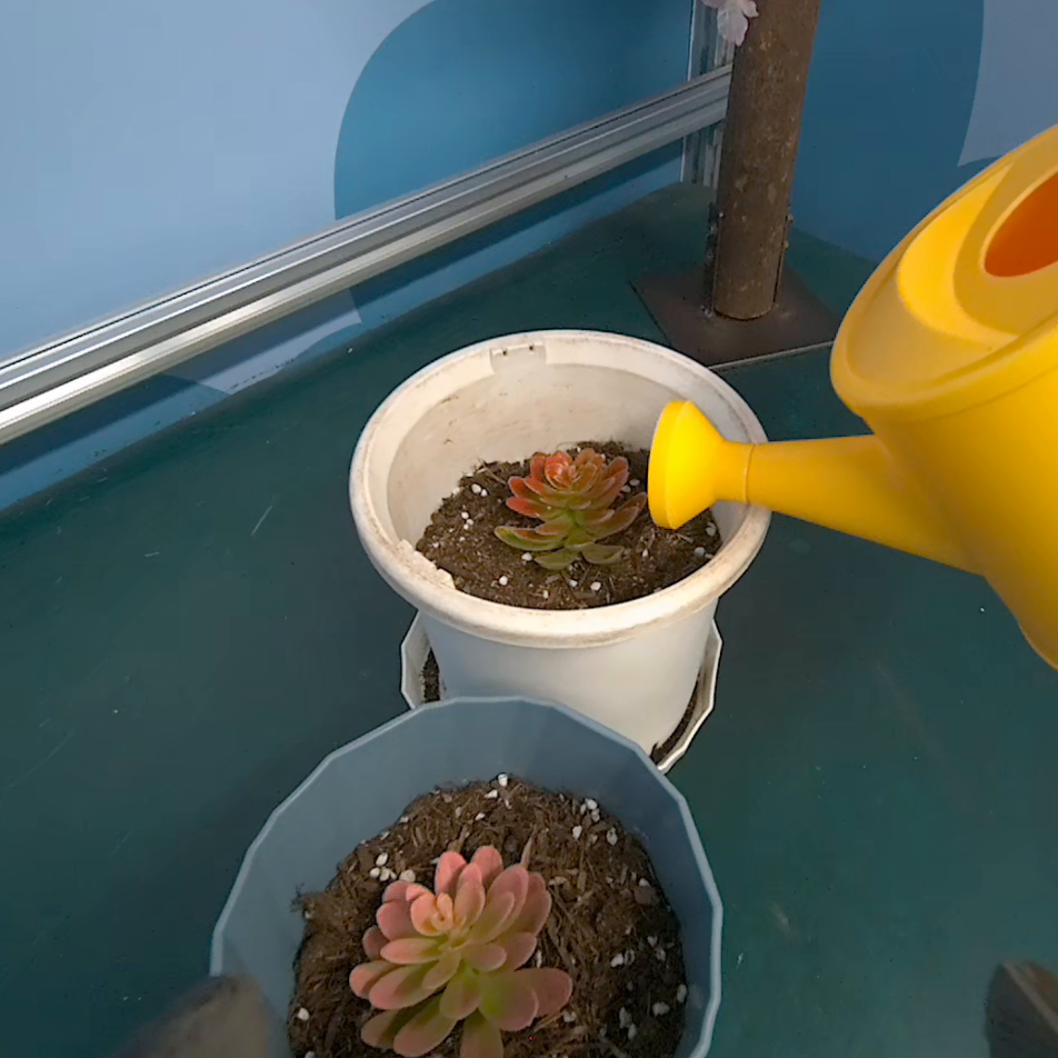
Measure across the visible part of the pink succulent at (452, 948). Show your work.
Actual size ≈ 6.3 cm
Endpoints: (377, 913), (566, 1003)
Size in the image = sqrt((566 - 377)^2 + (1003 - 913)^2) = 209 px
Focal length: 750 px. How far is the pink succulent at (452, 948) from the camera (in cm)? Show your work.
Distance from the camera = focal length * actual size / size in the image = 750 * 6.3 / 209 = 22.6 cm
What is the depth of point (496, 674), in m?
0.270
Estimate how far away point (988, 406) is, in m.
0.165
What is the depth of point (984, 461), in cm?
17.5
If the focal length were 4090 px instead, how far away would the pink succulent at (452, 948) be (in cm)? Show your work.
Distance from the camera = focal length * actual size / size in the image = 4090 * 6.3 / 209 = 123.3 cm
